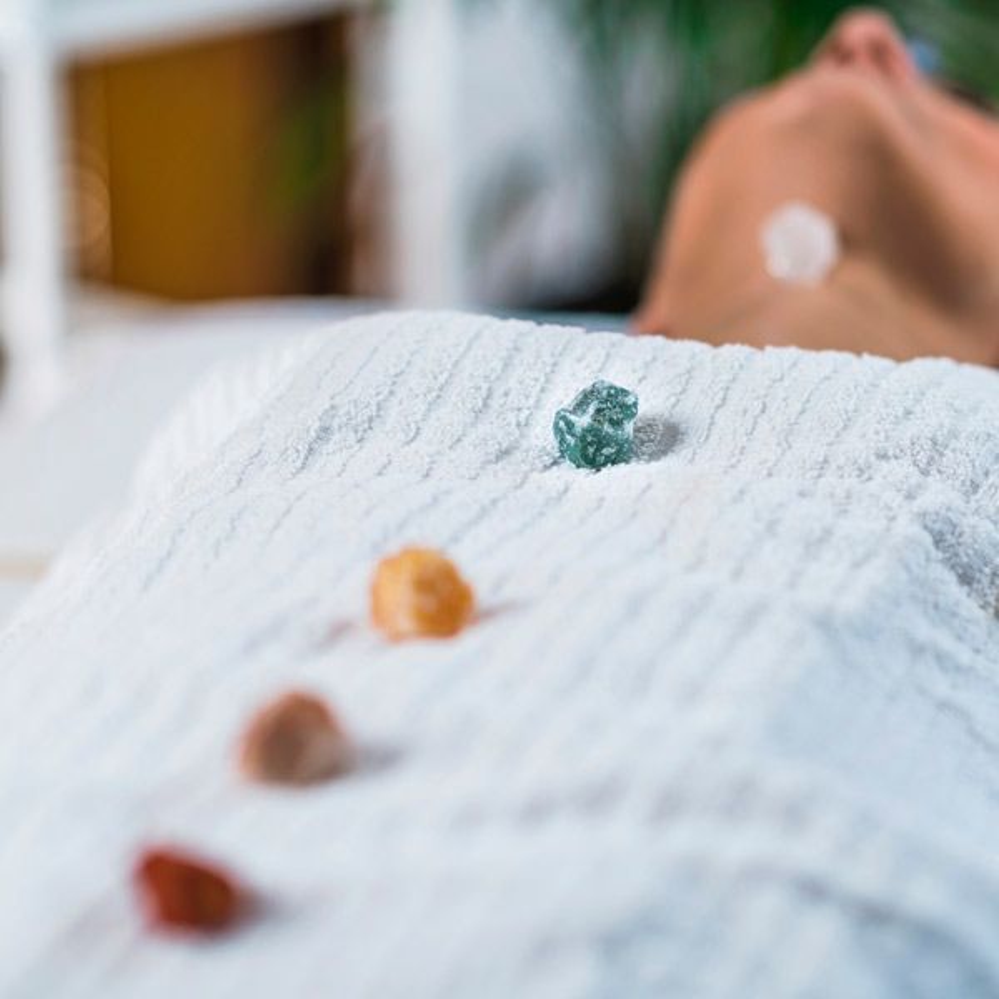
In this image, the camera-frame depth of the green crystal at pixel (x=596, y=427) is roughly 76.6 cm.
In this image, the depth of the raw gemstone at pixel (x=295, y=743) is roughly 63.9 cm.
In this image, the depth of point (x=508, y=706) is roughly 65.5 cm.
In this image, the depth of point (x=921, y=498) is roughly 75.2 cm.
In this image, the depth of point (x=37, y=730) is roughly 67.4 cm.
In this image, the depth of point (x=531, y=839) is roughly 62.3 cm.
